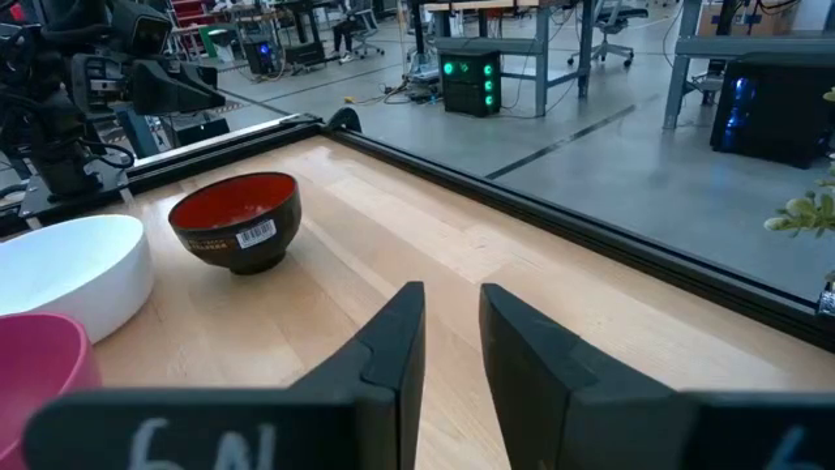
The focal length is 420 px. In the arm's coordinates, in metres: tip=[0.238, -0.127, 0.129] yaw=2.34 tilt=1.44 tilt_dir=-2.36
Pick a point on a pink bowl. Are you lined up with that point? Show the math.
Pink bowl: pixel (47, 360)
Going straight down, the gripper lands: below the picture
Offset right in the picture ≈ -0.250 m
Offset up in the picture ≈ 0.101 m
Picture right, in the arm's axes = (cos(yaw), sin(yaw)) = (cos(2.34), sin(2.34)) = (-0.696, 0.718)
Picture up, in the arm's axes = (-sin(yaw), cos(yaw)) = (-0.718, -0.696)
Move = offset right · picture right + offset up · picture up = -0.250 · (-0.696, 0.718) + 0.101 · (-0.718, -0.696) = (0.101, -0.250) m
Target = tip + move = (0.238, -0.127) + (0.101, -0.250) = (0.339, -0.377) m
Length of the move = √(0.101² + (-0.250)²) = 0.270 m
Lined up (within 0.02 m)? 0.270 ≥ 0.02, so no
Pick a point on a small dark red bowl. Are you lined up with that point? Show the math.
Small dark red bowl: pixel (239, 242)
Going straight down, the gripper lands: below the picture
Offset right in the picture ≈ -0.169 m
Offset up in the picture ≈ 0.216 m
Picture right, in the arm's axes = (cos(yaw), sin(yaw)) = (cos(2.34), sin(2.34)) = (-0.696, 0.718)
Picture up, in the arm's axes = (-sin(yaw), cos(yaw)) = (-0.718, -0.696)
Move = offset right · picture right + offset up · picture up = -0.169 · (-0.696, 0.718) + 0.216 · (-0.718, -0.696) = (-0.037, -0.272) m
Target = tip + move = (0.238, -0.127) + (-0.037, -0.272) = (0.201, -0.399) m
Length of the move = √((-0.037)² + (-0.272)²) = 0.275 m
Lined up (within 0.02 m)? 0.275 ≥ 0.02, so no
